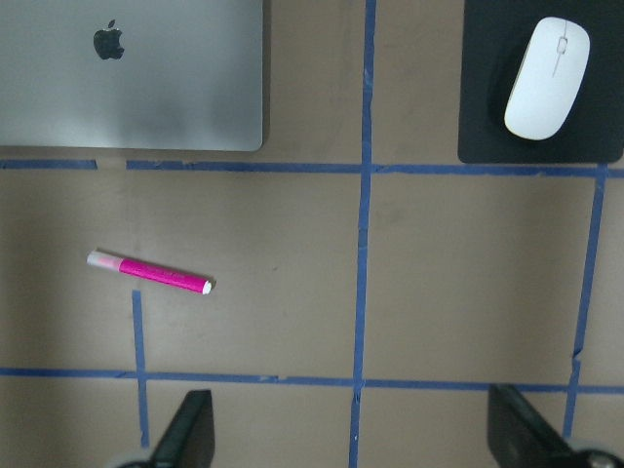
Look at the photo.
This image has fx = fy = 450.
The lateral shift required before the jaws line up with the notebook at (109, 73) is 216 mm to the left.
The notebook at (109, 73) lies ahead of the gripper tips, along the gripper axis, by 312 mm.
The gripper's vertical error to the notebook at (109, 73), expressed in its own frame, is 184 mm up.
